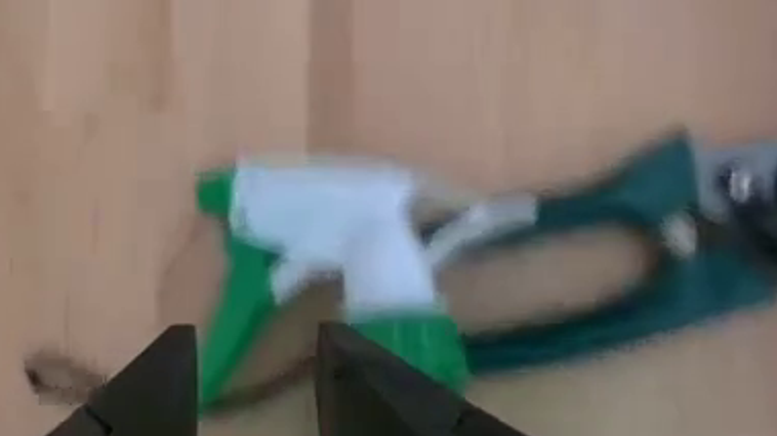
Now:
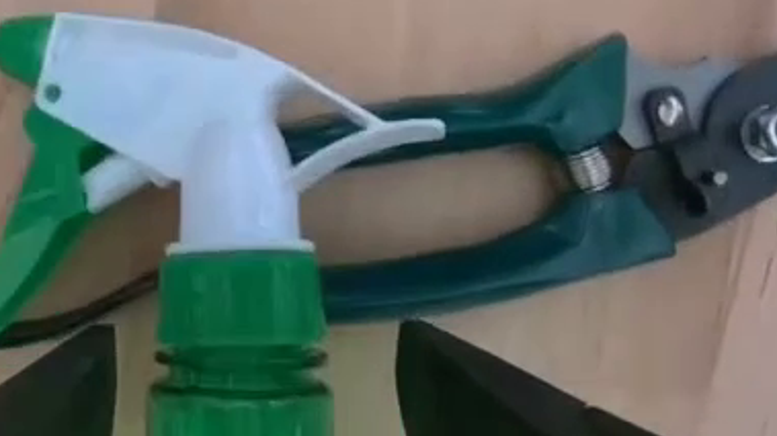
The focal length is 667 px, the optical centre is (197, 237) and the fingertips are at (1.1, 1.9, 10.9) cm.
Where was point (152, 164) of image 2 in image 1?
[320, 257]
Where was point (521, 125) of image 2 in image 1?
[608, 204]
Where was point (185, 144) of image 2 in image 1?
[344, 239]
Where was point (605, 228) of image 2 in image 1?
[702, 281]
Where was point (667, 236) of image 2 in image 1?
[762, 285]
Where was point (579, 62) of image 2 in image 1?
[648, 151]
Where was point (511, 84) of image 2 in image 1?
[595, 175]
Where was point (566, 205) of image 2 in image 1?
[664, 266]
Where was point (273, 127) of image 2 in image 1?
[408, 222]
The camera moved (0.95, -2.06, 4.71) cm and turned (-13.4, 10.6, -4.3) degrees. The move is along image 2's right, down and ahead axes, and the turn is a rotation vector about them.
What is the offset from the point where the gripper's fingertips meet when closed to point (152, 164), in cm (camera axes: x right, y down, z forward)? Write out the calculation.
Match in image 1: (320, 257)
Lens distortion: small
Corrected for the turn = (320, 257) rotated by (13.4, -10.6, 4.3) degrees = (200, 104)
Disparity in y = 104 - 164 = -60 px
Pixels from centre = 104 - 237 = -133 px
Depth = (focal length * move down - pixels from centre * move ahead) / disparity = (667 * (-2.06) - (-133) * 4.71) / (-60) = (-1374.02 - (-626.43)) / (-60) = -747.59 / (-60) = 12.5 cm
Right of the camera = (x - centre x) * depth / focal length = (152 - 197) * 12.5 / 667 = -0.8 cm
Down from the camera = (y - centre y) * depth / focal length = (164 - 237) * 12.5 / 667 = -1.4 cm
Offset = (right, down, depth) - fingertips = (-0.8, -1.4, 12.5) - (1.1, 1.9, 10.9) = (-1.9, -3.3, 1.6) cm
If I closed now, would that point be between the fingertips? no
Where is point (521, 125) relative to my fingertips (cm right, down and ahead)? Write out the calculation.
Match in image 1: (608, 204)
Lens distortion: small
Corrected for the turn = (608, 204) rotated by (13.4, -10.6, 4.3) degrees = (470, 78)
Disparity in x = 470 - 521 = -51 px
Pixels from centre = 470 - 197 = 273 px
Depth = (focal length * move right - pixels from centre * move ahead) / disparity = (667 * 0.95 - 273 * 4.71) / (-51) = (633.65 - 1285.83) / (-51) = -652.18 / (-51) = 12.8 cm
Right of the camera = (x - centre x) * depth / focal length = (521 - 197) * 12.8 / 667 = 6.2 cm
Down from the camera = (y - centre y) * depth / focal length = (125 - 237) * 12.8 / 667 = -2.1 cm
Offset = (right, down, depth) - fingertips = (6.2, -2.1, 12.8) - (1.1, 1.9, 10.9) = (5.1, -4.0, 1.9) cm
If I closed now, would that point be between the fingertips? no
